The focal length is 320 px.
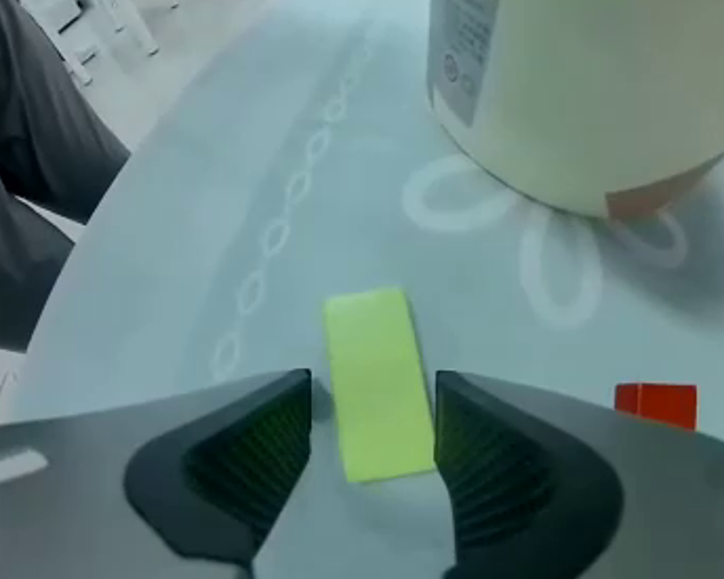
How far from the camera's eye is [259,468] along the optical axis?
9.6 cm

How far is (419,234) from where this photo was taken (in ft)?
0.430

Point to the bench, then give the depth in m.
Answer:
[234,253], 0.137 m

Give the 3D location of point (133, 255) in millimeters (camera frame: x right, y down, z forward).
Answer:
(-116, -12, 142)

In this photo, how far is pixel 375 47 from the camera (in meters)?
0.168

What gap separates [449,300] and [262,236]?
86 mm

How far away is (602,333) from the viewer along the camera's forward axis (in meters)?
0.111

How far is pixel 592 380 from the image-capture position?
0.108 m

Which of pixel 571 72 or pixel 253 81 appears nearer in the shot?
pixel 571 72

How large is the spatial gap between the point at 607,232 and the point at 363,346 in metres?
0.121

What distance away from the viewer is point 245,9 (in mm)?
1279

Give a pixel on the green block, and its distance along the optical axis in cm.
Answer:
(377,424), 10.5 cm

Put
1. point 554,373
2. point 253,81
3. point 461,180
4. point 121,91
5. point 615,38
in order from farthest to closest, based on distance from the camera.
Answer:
point 121,91, point 253,81, point 461,180, point 554,373, point 615,38

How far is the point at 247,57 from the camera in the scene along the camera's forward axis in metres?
0.177

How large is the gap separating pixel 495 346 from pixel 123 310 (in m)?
0.166

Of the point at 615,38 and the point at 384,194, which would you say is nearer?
the point at 615,38

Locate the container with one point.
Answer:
(611, 3)

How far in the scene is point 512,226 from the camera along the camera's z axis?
5.02 inches

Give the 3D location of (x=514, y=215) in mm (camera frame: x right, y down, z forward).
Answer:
(68, -31, 129)

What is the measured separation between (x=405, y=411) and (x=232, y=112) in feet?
0.593
